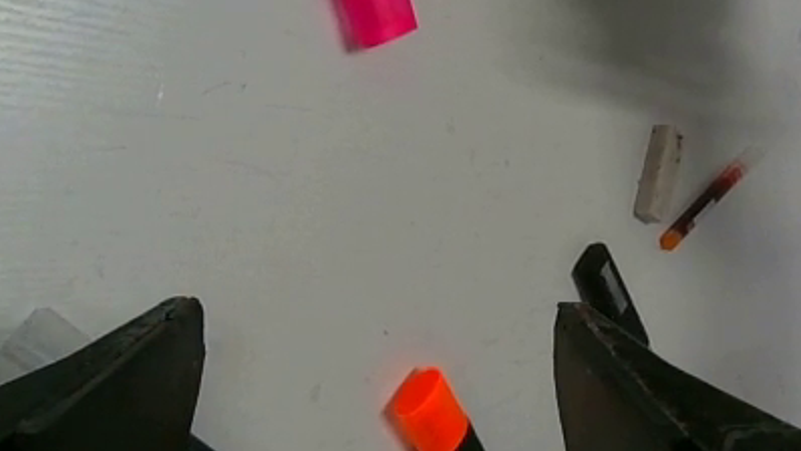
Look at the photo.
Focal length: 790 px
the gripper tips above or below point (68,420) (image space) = above
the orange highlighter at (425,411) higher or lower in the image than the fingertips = lower
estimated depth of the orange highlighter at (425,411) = 31.5 cm
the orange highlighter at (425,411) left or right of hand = right
